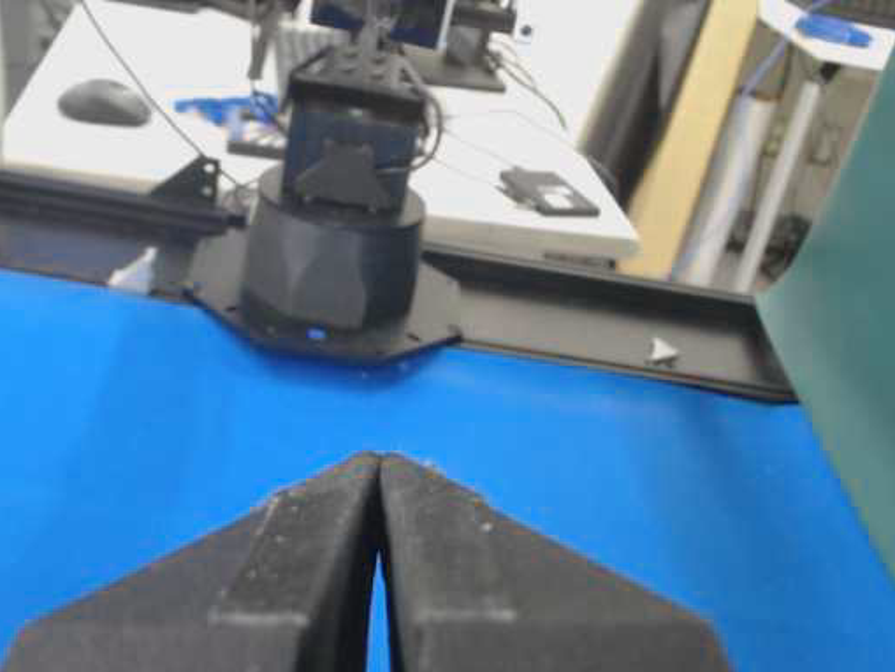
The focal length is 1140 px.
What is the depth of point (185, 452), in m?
0.583
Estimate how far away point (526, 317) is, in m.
0.803
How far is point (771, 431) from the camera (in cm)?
70.5
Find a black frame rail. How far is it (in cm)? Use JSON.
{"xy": [602, 324], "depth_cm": 81.4}
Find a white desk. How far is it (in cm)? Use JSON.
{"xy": [129, 143], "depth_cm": 103.1}
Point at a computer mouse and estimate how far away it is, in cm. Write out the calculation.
Position in the image: (106, 104)
Edges: (61, 98), (148, 106)
Span in pixels = √((148 - 61)² + (106 - 98)²) = 87 px
Actual span ≈ 8.0 cm
Depth = focal length × actual span / span in pixels = 1140 × 8.0 / 87 = 104.8 cm
